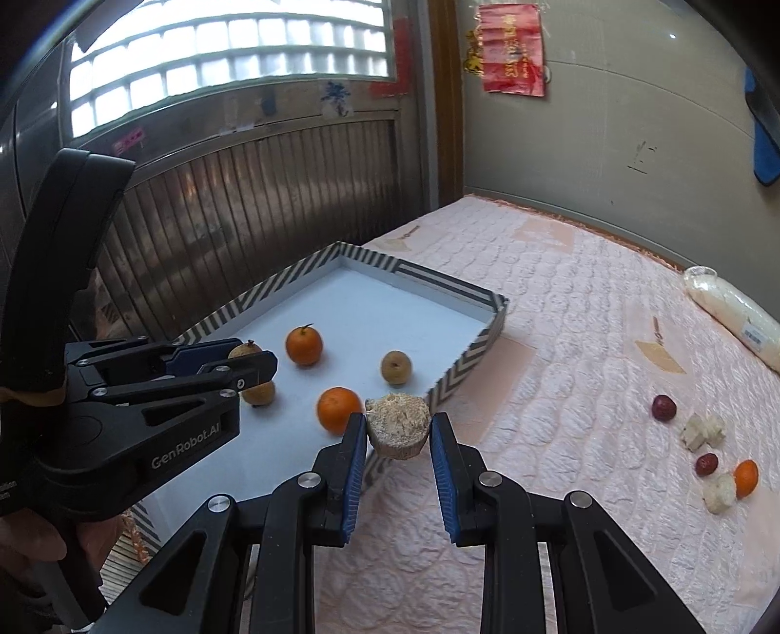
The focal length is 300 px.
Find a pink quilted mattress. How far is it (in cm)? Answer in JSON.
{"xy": [554, 408], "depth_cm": 20.3}
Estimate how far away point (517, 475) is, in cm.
16.9
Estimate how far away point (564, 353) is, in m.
0.24
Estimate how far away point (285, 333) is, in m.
0.29
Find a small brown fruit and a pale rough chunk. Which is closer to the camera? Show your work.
Small brown fruit: pixel (396, 366), depth ≈ 21.7 cm
Pale rough chunk: pixel (399, 419), depth ≈ 11.5 cm
Depths: 11.5 < 21.7
Closer to the camera: pale rough chunk
